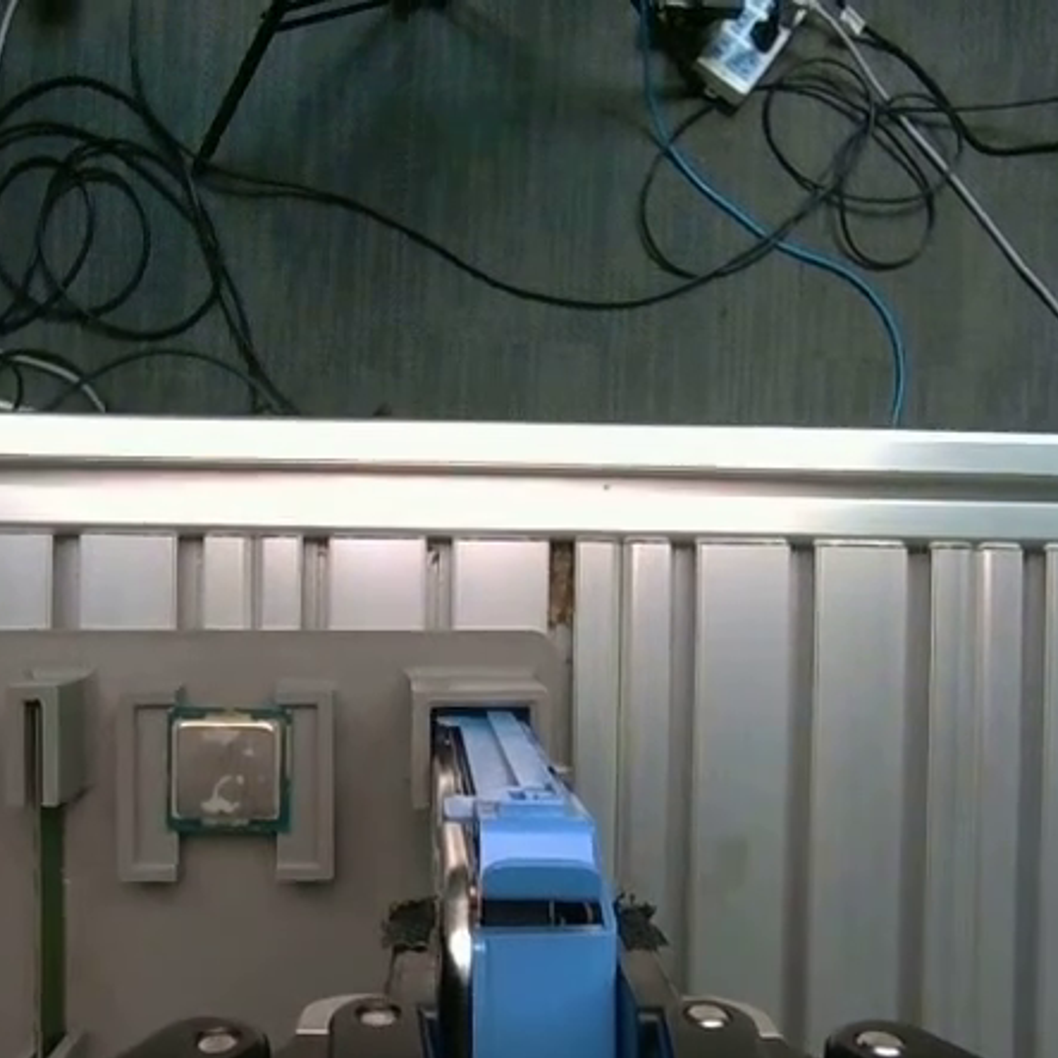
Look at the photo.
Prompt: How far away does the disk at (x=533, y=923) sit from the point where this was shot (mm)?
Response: 136

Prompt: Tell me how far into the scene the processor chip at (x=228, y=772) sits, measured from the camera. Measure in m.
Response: 0.281

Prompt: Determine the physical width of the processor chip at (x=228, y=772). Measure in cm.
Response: 3.5

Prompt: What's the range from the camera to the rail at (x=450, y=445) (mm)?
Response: 303

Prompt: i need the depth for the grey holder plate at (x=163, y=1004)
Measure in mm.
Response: 293

